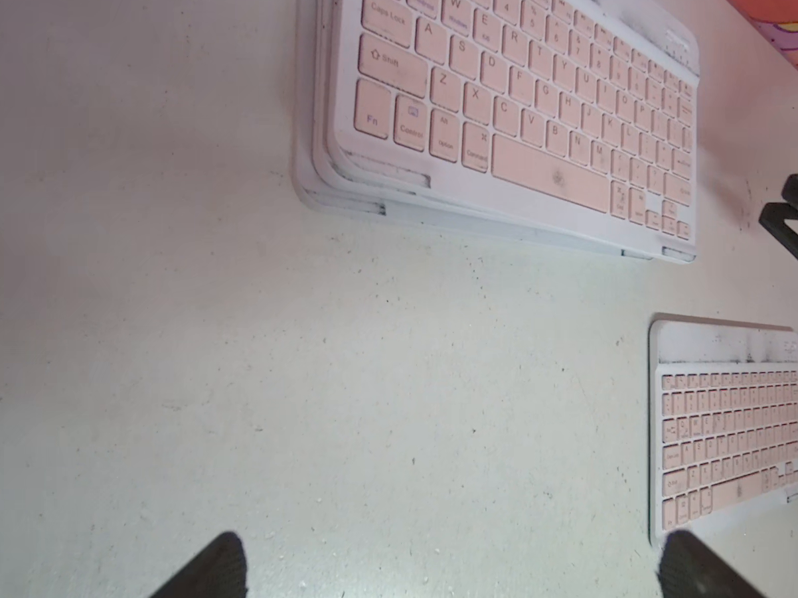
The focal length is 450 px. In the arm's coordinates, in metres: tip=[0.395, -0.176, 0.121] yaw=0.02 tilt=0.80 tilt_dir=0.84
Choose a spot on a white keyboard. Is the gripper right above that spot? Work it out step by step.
White keyboard: pixel (500, 107)
Spot straight below the gripper: (304, 459)
Offset right in the picture ≈ 0.076 m
Offset up in the picture ≈ 0.146 m
Picture right, in the arm's axes = (cos(yaw), sin(yaw)) = (cos(0.02), sin(0.02)) = (1.000, 0.020)
Picture up, in the arm's axes = (-sin(yaw), cos(yaw)) = (-0.020, 1.000)
Move = offset right * picture right + offset up * picture up = 0.076 * (1.000, 0.020) + 0.146 * (-0.020, 1.000) = (0.073, 0.148) m
Target = tip + move = (0.395, -0.176) + (0.073, 0.148) = (0.468, -0.028) m
Length of the move = sqrt(0.073^2 + 0.148^2) = 0.165 m
Lined up (within 0.02 m)? 0.165 >= 0.02, so no
